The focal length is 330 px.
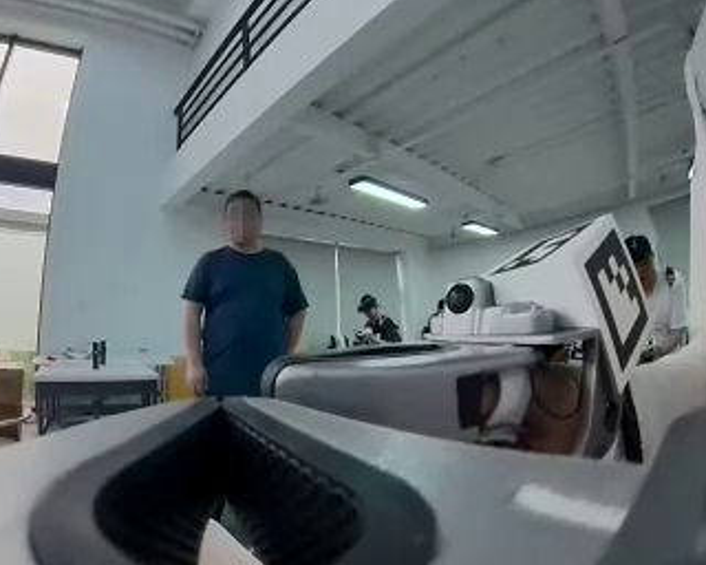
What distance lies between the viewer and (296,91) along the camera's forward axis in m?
1.576

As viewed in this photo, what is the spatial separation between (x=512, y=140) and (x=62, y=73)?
15.279 ft

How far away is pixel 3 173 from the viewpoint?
71.58 inches

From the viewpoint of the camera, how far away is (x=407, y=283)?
6036mm

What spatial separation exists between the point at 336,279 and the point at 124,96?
372.9 cm

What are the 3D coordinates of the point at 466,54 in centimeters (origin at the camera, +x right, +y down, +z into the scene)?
(75.3, -126.1, 177.4)

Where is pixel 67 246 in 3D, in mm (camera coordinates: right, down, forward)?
(-2492, -262, 2215)

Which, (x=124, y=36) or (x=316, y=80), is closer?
(x=316, y=80)

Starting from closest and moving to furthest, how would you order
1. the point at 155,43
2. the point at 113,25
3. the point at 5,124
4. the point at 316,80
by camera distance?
the point at 316,80 → the point at 5,124 → the point at 113,25 → the point at 155,43

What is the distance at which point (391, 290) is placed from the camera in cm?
593.4

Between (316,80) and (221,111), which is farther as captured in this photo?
(221,111)

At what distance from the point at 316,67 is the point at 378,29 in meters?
0.345

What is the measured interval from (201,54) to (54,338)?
11.522ft

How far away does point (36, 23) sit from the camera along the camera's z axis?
1.734 meters

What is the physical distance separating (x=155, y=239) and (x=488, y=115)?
10.319 ft

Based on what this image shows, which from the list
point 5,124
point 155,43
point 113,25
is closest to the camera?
point 5,124

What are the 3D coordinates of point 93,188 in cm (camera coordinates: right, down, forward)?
(-238.9, -86.6, 240.0)

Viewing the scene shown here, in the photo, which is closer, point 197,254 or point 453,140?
point 453,140

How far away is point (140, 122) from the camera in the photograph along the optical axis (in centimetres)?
274.9

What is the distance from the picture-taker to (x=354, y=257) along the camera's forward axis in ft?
17.539

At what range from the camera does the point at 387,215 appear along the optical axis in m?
4.954

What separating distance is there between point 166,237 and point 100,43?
2480mm

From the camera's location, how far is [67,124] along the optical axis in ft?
7.132
